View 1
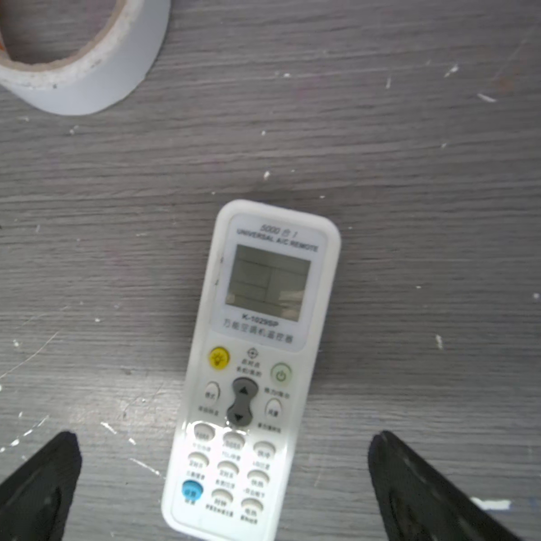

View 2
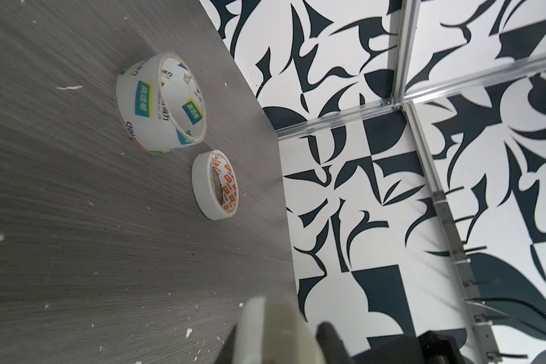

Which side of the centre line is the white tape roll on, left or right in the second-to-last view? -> left
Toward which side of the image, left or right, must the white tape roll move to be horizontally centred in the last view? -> right
